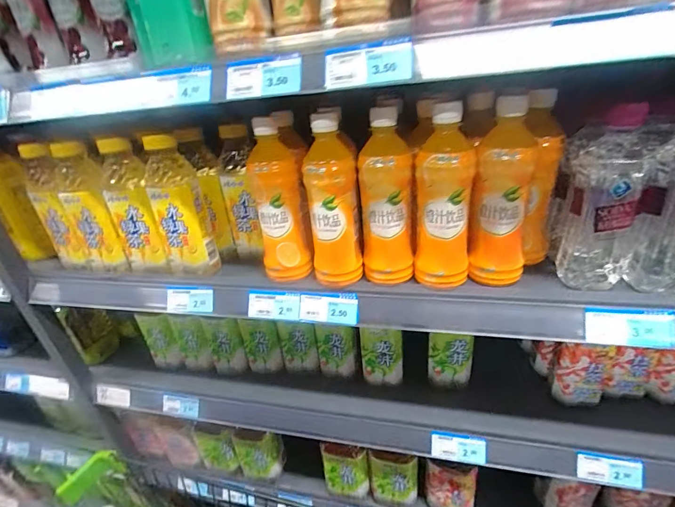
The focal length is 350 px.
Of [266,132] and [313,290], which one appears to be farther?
[313,290]

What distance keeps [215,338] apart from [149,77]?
0.44m

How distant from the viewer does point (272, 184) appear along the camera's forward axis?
1.395 ft

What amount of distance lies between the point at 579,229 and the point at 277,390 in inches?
21.16

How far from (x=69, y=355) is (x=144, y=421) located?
0.684ft

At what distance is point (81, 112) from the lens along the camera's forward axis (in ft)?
1.39

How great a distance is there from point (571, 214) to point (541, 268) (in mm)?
91

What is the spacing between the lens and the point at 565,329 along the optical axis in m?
0.39

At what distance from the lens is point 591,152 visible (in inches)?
14.70

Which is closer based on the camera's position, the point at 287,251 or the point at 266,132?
the point at 266,132

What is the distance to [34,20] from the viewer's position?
48.8cm

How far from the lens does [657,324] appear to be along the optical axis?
37.1 centimetres

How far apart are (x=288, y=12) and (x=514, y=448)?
636mm

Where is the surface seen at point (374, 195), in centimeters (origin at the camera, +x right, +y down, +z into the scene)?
(4.3, -6.7, 40.9)

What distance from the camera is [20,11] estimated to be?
0.49 meters

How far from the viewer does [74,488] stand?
1.993 feet

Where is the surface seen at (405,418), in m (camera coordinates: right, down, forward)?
(0.109, 0.265, 0.563)

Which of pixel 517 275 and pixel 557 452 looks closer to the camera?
pixel 517 275

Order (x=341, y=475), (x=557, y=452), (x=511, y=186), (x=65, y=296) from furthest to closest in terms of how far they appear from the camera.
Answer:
(x=341, y=475)
(x=65, y=296)
(x=557, y=452)
(x=511, y=186)

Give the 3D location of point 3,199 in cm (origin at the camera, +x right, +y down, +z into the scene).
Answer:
(-57.9, -9.4, 60.7)

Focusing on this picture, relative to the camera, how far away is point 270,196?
434mm

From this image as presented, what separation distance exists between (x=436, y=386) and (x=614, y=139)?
434 millimetres

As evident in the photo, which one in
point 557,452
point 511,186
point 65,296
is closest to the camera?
point 511,186
